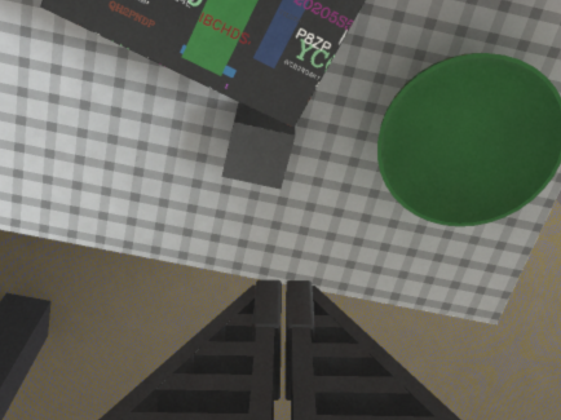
Figure out the distance from the fingertips to the cube at [259, 149]. (in centimeters) Answer in JSON. Answer: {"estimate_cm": 28.0}
Is the bowl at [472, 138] or the surface at [182, 32] nearer my end effector? Answer in JSON. Answer: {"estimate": "surface at [182, 32]"}
Is the surface at [316, 23] at a distance of less than 40 cm from the tips of the gripper fingers? Answer in JSON. Answer: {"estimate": true}
